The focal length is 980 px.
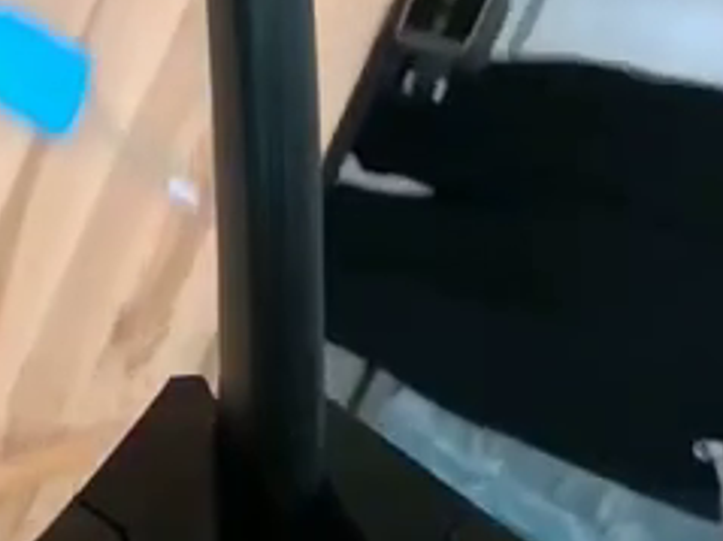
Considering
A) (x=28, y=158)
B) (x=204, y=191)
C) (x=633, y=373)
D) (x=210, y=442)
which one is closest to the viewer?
(x=210, y=442)

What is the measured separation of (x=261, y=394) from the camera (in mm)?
81

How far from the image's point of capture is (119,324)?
455 mm

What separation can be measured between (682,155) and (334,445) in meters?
0.872

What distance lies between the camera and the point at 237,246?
7.9cm

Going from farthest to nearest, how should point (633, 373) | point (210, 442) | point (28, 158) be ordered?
point (633, 373) > point (28, 158) > point (210, 442)

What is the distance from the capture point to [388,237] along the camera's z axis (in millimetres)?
957

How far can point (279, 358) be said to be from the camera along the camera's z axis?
0.264ft

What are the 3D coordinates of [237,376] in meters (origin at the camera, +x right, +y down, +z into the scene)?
(-0.011, 0.009, 0.082)

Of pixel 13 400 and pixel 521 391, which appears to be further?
pixel 521 391

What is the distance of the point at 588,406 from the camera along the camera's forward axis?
34.48 inches

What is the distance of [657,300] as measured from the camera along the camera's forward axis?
2.842 ft

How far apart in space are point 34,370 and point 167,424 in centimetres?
35.4

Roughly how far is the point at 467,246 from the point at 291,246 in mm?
854

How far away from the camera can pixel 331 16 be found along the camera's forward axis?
1.666 ft

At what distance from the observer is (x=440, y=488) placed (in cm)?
8.2

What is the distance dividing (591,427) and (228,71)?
0.836 metres

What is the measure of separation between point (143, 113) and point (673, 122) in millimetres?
626

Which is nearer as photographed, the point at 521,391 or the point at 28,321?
the point at 28,321

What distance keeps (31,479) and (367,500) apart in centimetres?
40.1

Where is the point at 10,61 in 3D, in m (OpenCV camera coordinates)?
(-0.132, -0.079, 0.351)

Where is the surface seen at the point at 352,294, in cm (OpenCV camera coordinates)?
(-1.3, 2.3, 95.2)

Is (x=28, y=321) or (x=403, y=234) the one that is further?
(x=403, y=234)
